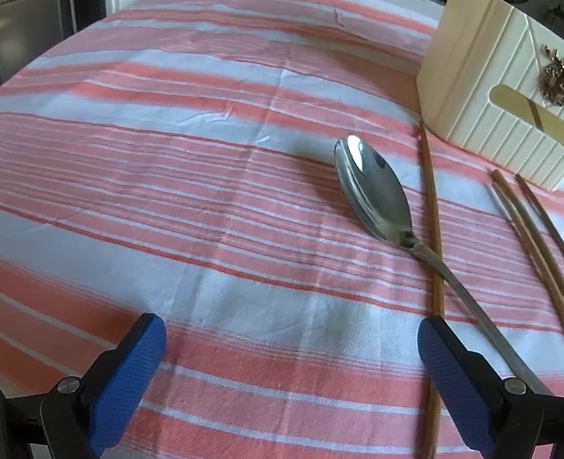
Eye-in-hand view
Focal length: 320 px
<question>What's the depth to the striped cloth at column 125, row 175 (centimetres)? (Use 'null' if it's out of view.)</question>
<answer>~16.0 centimeters</answer>
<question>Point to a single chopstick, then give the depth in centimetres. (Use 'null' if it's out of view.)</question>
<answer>column 437, row 299, 14.1 centimeters</answer>
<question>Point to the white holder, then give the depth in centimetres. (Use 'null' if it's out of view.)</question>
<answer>column 492, row 102, 18.8 centimeters</answer>
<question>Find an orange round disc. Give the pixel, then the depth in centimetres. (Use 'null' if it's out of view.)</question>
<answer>null</answer>
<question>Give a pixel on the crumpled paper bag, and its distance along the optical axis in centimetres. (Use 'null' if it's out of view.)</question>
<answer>null</answer>
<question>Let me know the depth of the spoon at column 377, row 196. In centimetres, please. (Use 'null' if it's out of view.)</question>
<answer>~16.0 centimeters</answer>
